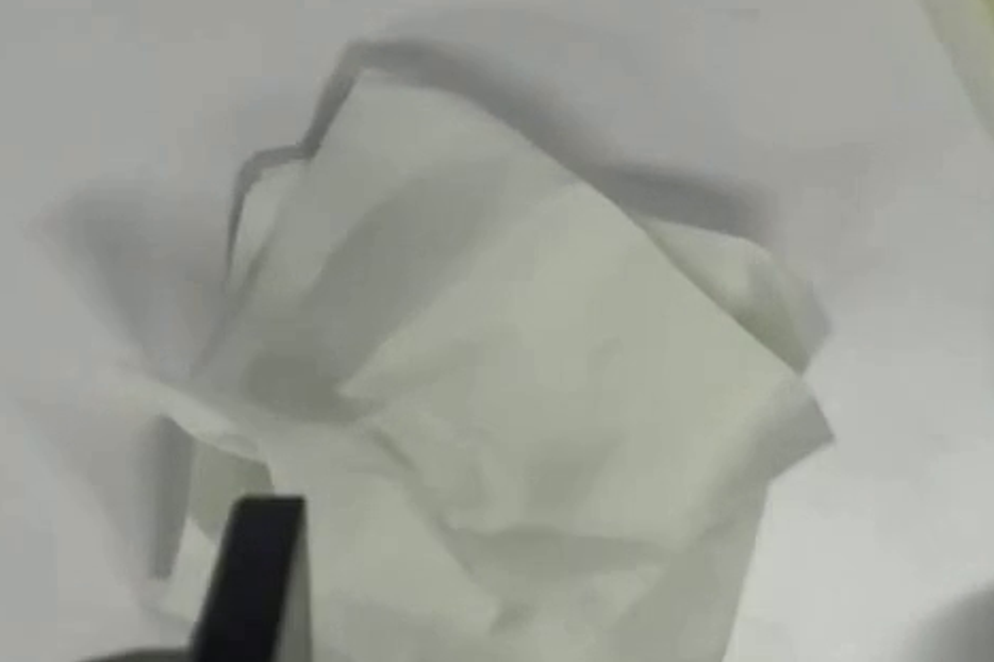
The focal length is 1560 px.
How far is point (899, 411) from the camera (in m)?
0.340
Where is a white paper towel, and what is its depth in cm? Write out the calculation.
Pixel: (503, 360)
Edges: (227, 317), (750, 543)
Span in the image = sqrt((750 - 227)**2 + (543 - 317)**2) = 570 px
Real span ~ 12.6 cm
Depth = focal length * real span / span in the image = 1560 * 12.6 / 570 = 34.5 cm
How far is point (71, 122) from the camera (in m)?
0.308
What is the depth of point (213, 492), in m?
0.335
